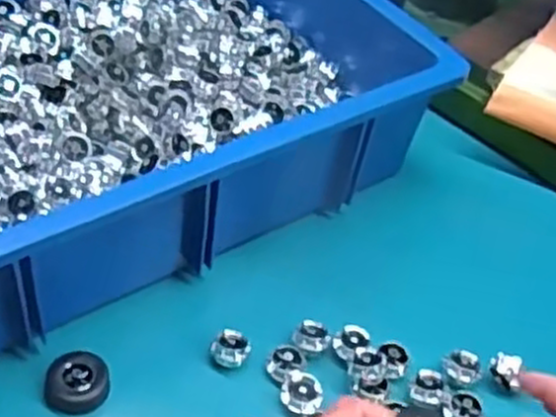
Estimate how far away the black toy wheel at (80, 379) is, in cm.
47.4
